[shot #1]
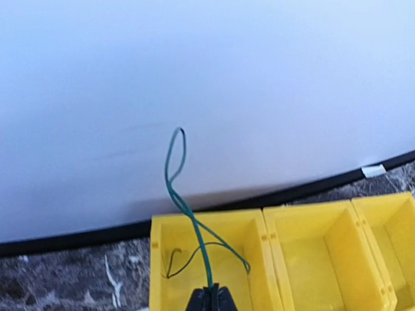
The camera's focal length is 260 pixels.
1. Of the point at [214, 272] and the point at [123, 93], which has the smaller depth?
the point at [123, 93]
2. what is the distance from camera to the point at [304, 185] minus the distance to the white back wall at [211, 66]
20.0 centimeters
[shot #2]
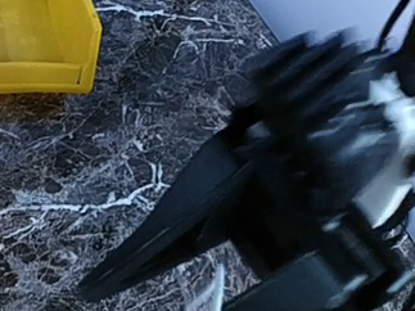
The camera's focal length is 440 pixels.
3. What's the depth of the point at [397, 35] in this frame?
68.5 centimeters
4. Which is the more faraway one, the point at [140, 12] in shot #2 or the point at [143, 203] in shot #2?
the point at [140, 12] in shot #2
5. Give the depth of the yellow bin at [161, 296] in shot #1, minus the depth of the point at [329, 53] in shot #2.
11.8 centimeters
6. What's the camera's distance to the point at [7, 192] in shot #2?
35.8 centimeters
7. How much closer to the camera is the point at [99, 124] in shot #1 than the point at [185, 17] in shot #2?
39.4 centimeters
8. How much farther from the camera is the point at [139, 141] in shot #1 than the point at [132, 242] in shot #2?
10.4 centimeters
